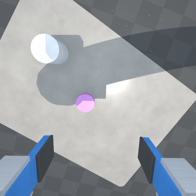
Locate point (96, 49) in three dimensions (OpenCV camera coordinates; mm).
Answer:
(-5, -122, 331)

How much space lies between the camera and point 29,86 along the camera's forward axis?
350mm

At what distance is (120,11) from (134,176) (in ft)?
1.561

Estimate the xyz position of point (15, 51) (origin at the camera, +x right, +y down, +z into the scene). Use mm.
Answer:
(-200, -113, 330)

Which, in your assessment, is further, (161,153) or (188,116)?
(161,153)

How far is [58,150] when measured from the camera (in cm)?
39.4

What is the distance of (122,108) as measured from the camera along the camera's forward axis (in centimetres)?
36.8

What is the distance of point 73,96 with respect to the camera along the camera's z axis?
35.8 centimetres

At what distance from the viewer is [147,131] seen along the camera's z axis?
38.5cm

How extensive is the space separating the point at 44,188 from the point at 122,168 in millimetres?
257

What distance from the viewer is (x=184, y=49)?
0.336 m

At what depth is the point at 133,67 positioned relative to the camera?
34.2cm

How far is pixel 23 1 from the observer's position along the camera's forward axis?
30.6cm

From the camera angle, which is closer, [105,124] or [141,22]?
[141,22]

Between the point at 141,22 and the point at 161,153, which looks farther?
the point at 161,153

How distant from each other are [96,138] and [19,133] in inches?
8.69

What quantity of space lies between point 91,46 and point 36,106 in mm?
216
